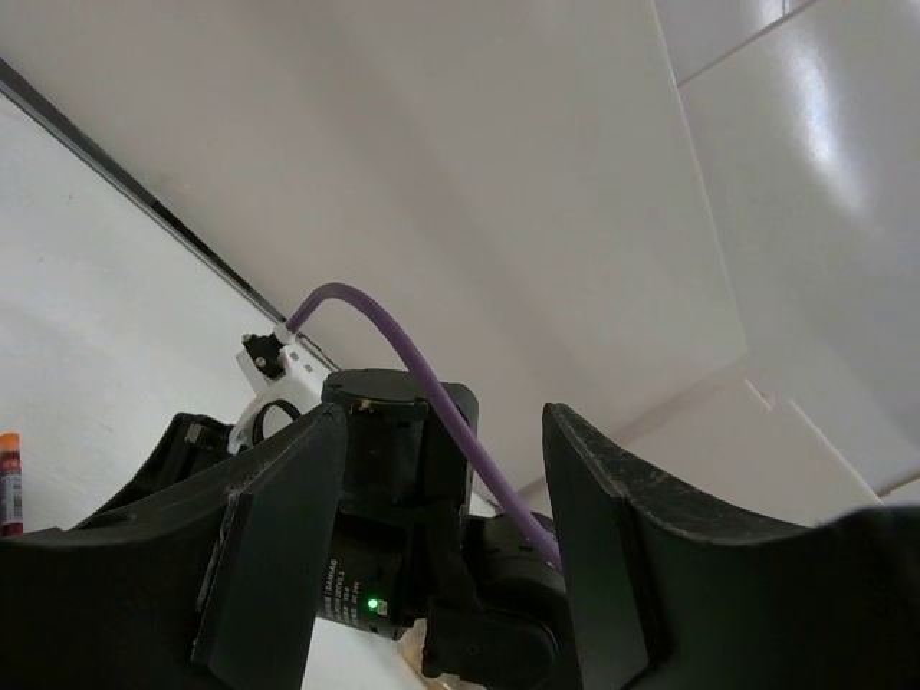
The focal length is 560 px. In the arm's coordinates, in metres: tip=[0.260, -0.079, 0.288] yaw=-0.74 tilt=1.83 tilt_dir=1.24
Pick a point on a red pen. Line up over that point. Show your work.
Red pen: at (10, 463)
Where the gripper would land: left of the image
Gap right in the image ≈ -0.053 m (measured in the arm's xy plane; from this camera angle, the point appears right of the landing spot)
Gap up in the image ≈ 0.145 m
Image right, in the arm's axes = (cos(yaw), sin(yaw)) = (cos(-0.74), sin(-0.74)) = (0.738, -0.674)
Image up, in the arm's axes = (-sin(yaw), cos(yaw)) = (0.674, 0.738)
Move = gap right · image right + gap up · image up = -0.053 · (0.738, -0.674) + 0.145 · (0.674, 0.738) = (0.059, 0.143) m
Target = tip + move = (0.260, -0.079) + (0.059, 0.143) = (0.319, 0.064) m
Distance to move = √(0.059² + 0.143²) = 0.155 m
Lined up before moving (within 0.02 m)? 0.155 ≥ 0.02, so no
